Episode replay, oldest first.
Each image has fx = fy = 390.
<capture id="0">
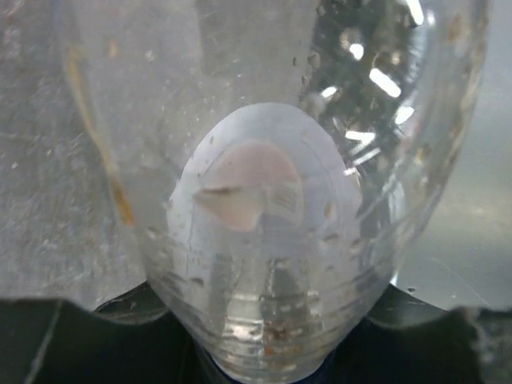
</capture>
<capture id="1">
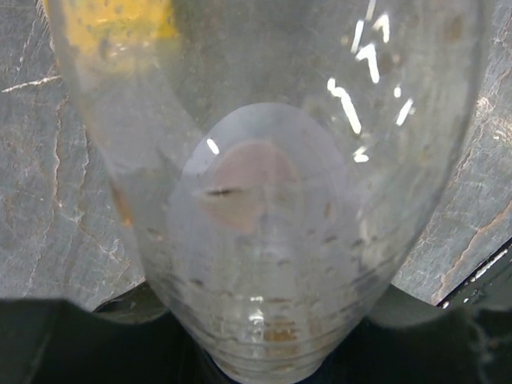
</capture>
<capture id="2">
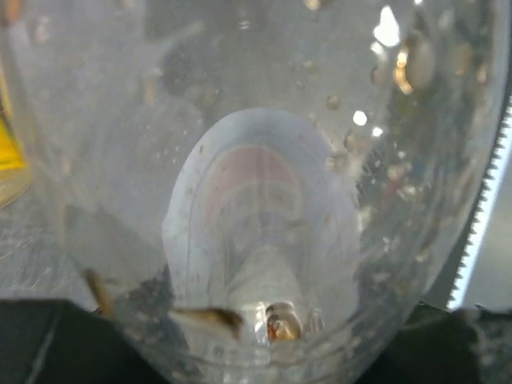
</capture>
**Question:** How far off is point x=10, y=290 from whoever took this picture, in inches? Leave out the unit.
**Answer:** 12.1

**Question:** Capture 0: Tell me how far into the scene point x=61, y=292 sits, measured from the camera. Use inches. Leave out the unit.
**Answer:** 12.1

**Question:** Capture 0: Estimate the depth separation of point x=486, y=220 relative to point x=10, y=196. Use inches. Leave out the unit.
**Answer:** 4.2

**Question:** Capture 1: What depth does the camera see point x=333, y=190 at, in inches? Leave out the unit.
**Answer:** 10.4

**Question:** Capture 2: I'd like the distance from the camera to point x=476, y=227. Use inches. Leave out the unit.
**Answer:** 13.9

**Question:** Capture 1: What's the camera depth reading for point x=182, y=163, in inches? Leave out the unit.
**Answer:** 10.6

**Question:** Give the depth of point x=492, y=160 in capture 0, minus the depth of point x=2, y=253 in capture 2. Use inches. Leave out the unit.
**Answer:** 4.4

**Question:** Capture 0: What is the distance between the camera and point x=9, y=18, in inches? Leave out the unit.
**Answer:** 12.4

